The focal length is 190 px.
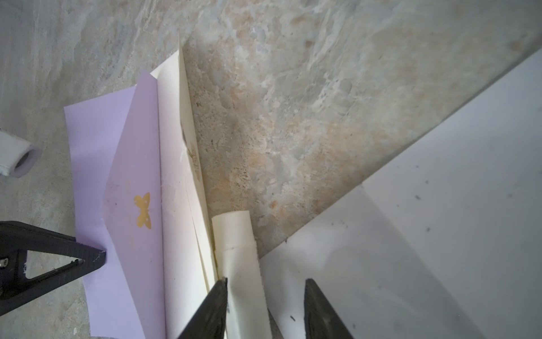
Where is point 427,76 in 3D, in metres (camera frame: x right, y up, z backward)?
(0.079, 0.047, -0.090)

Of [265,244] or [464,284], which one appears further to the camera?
[265,244]

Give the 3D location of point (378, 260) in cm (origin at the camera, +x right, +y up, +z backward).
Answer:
(5.9, -3.6, -9.5)

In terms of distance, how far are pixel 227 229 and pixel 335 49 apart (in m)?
0.11

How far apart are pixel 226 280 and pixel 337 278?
0.193ft

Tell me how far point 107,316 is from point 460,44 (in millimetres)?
319

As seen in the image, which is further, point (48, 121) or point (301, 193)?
point (48, 121)

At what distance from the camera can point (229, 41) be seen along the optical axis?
141 millimetres

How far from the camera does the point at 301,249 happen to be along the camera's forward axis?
111 millimetres

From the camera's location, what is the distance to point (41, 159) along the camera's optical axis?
0.28m

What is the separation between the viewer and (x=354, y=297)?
0.323 feet

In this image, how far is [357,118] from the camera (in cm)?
10.2

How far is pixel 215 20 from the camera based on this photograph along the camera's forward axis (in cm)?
14.8

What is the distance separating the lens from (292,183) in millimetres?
116

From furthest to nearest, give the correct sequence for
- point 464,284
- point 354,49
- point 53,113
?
point 53,113
point 354,49
point 464,284

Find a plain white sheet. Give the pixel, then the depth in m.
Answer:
(425, 235), 0.088 m

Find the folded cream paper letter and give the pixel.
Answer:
[176,176]

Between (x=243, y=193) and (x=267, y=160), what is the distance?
0.03m

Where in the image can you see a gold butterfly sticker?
[142, 210]

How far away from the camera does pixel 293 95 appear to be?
118 millimetres
